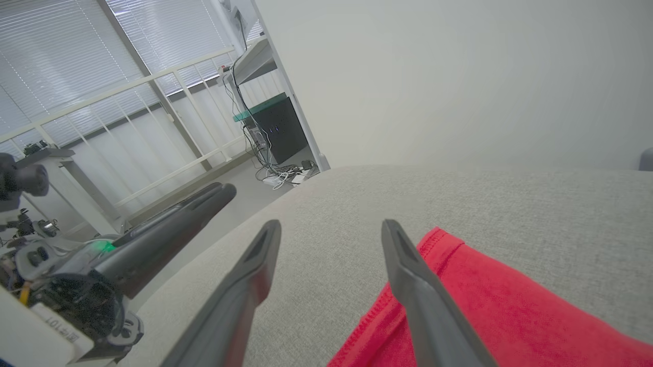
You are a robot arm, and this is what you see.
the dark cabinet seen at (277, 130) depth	2.04 m.
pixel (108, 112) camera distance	2.22 m.
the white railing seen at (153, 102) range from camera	2.38 m.
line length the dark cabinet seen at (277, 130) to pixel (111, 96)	1.60 m.
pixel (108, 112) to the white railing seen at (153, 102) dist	0.38 m.
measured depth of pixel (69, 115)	1.99 m.
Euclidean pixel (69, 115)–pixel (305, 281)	2.83 m.
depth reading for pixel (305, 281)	0.26 m.
